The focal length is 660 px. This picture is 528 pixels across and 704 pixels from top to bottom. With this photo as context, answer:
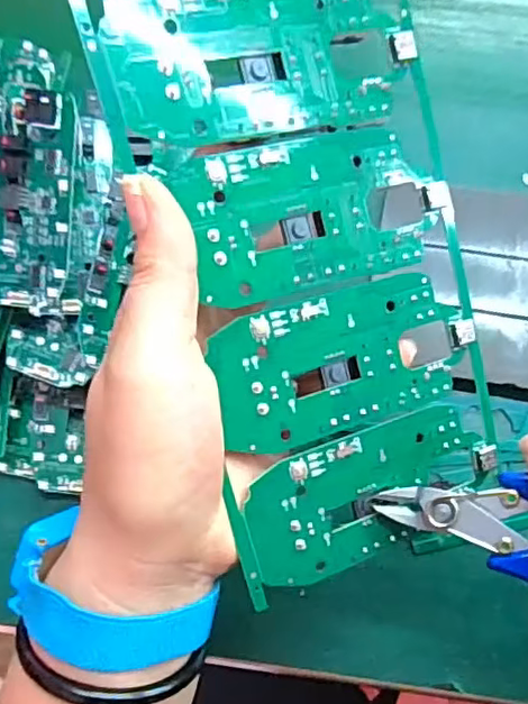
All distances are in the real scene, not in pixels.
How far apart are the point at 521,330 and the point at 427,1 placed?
20.2cm

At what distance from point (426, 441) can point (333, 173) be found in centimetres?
9.8

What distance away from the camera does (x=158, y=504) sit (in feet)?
0.588

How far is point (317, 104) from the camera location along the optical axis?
0.739 ft

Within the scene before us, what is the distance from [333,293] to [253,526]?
3.20 inches

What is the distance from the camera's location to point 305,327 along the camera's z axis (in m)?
0.221

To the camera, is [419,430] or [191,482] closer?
[191,482]

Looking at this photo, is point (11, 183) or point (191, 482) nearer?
point (191, 482)

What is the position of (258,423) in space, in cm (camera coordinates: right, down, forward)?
(-0.1, 2.4, 21.5)

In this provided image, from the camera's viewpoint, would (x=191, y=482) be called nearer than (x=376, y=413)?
Yes

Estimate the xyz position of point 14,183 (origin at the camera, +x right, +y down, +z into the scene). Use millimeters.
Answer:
(-106, -70, 305)

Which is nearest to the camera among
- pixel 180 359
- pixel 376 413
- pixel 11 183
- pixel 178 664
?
pixel 180 359

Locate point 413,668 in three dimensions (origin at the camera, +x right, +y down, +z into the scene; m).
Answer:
(0.068, 0.143, 0.279)

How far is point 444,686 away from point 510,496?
0.373ft

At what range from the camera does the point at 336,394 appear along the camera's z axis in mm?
225

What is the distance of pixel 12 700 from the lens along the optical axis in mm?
207

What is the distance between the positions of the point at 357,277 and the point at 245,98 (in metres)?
0.065

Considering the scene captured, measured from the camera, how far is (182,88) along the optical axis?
0.211 metres

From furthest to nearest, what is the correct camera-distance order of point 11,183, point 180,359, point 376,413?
point 11,183 → point 376,413 → point 180,359

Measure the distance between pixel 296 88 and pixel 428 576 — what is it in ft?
0.681

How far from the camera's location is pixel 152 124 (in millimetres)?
207

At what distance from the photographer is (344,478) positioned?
22.5cm

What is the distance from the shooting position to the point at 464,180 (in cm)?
35.1
